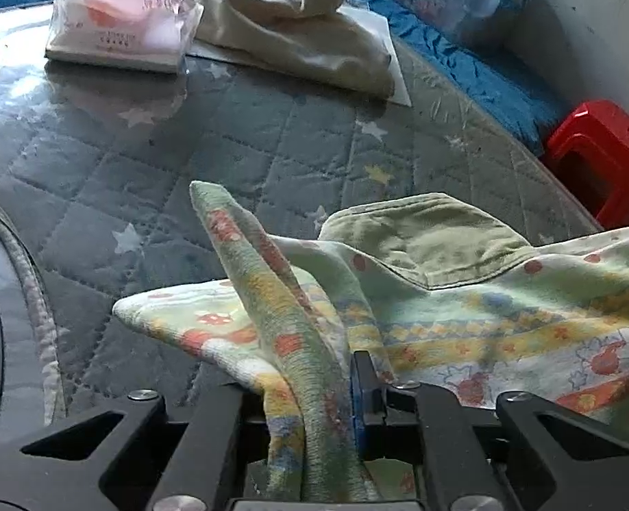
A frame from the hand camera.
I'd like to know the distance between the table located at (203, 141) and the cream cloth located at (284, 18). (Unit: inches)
7.4 inches.
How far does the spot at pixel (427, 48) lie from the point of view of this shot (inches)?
53.1 inches.
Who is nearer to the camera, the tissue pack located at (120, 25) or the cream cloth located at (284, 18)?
The tissue pack.
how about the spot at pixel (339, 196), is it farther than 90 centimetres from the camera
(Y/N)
N.
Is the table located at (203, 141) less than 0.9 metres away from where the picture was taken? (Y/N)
Y.
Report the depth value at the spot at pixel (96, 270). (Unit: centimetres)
26.7 centimetres.
